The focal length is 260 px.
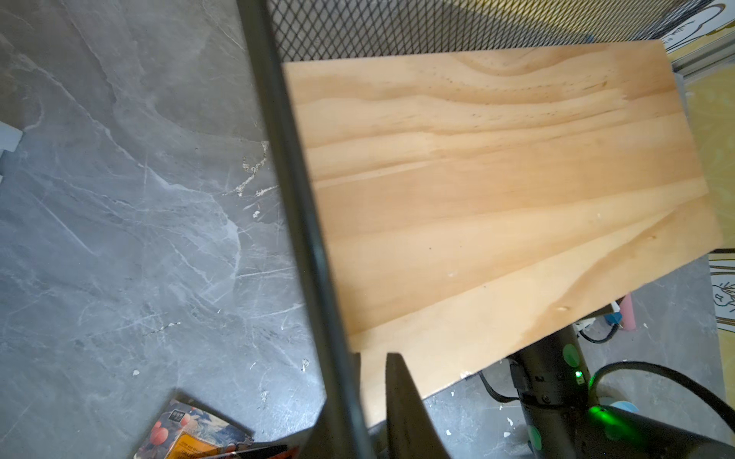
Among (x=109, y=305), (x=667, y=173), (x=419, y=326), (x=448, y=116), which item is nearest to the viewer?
(x=419, y=326)

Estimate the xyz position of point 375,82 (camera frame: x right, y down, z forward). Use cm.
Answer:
(0.4, -6.8, 13.2)

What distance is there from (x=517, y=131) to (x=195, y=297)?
28.9cm

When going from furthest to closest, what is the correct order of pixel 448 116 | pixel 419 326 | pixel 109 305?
pixel 109 305, pixel 448 116, pixel 419 326

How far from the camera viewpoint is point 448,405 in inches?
11.63

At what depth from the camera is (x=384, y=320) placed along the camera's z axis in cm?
11.5

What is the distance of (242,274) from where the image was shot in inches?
9.86

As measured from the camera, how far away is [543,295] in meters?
0.144

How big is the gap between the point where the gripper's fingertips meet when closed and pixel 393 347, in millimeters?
21

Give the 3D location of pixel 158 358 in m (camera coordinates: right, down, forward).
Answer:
(-0.185, 0.112, 0.226)

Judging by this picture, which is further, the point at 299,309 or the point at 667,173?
the point at 299,309

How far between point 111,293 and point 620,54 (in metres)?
0.444

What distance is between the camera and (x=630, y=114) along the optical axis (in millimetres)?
182

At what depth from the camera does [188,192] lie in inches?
9.65

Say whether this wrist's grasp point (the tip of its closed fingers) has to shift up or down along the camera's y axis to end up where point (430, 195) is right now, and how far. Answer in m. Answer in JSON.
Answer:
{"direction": "up", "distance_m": 0.064}

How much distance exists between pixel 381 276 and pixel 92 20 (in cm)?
35.2

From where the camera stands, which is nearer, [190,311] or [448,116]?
[448,116]

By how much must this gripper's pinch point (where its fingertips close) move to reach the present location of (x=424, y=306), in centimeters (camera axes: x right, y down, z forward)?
(2.7, -1.3, 2.7)

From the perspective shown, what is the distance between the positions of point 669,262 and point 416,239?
0.187 m

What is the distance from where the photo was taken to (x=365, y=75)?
0.131m

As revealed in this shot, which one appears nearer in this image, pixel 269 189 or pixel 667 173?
pixel 667 173

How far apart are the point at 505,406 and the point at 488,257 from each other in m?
0.283

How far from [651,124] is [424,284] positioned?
21.0cm

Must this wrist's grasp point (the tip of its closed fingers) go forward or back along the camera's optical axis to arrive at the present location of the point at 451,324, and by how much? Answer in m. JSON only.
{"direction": "forward", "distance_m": 0.029}

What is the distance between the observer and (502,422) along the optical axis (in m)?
0.312

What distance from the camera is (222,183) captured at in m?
0.254

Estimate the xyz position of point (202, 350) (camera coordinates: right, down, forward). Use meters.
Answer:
(-0.152, 0.109, 0.235)
